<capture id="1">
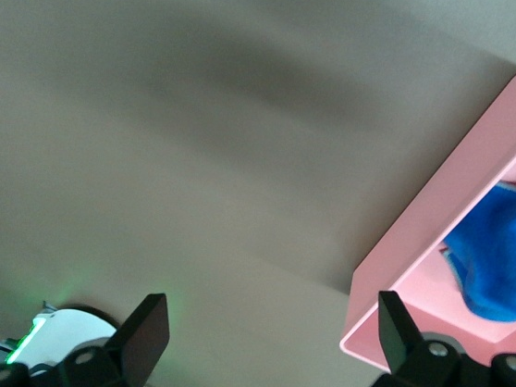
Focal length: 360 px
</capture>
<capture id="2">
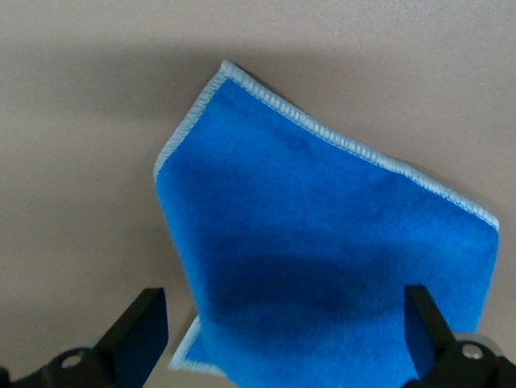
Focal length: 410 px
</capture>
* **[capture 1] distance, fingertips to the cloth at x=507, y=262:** 30.9 cm
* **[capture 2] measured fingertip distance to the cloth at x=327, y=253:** 3.4 cm
